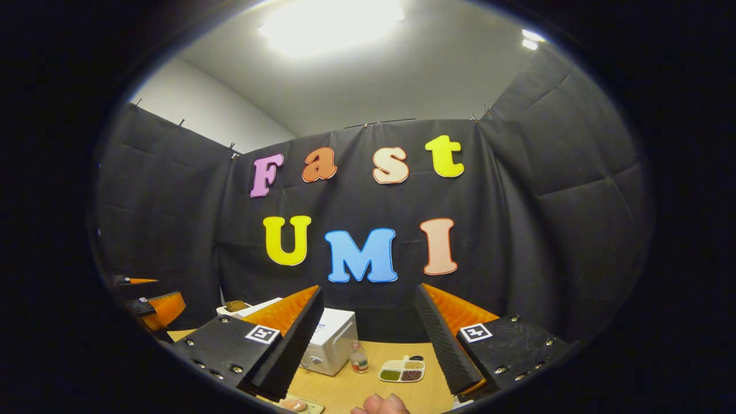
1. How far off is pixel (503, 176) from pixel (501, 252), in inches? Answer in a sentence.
A string stretched from pixel (501, 252) to pixel (503, 176) would measure 15.7 inches.
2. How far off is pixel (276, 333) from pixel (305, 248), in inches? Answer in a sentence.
A string stretched from pixel (305, 248) to pixel (276, 333) would measure 35.2 inches.
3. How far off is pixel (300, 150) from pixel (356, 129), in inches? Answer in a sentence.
A string stretched from pixel (356, 129) to pixel (300, 150) would measure 15.3 inches.
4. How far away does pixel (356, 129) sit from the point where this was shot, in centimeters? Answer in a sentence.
In camera coordinates, pixel (356, 129) has a depth of 103.1 centimeters.
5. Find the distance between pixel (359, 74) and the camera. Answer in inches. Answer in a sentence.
Measured from the camera, pixel (359, 74) is 63.7 inches away.
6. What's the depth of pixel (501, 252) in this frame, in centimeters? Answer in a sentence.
The camera sees pixel (501, 252) at a depth of 63.5 centimeters.
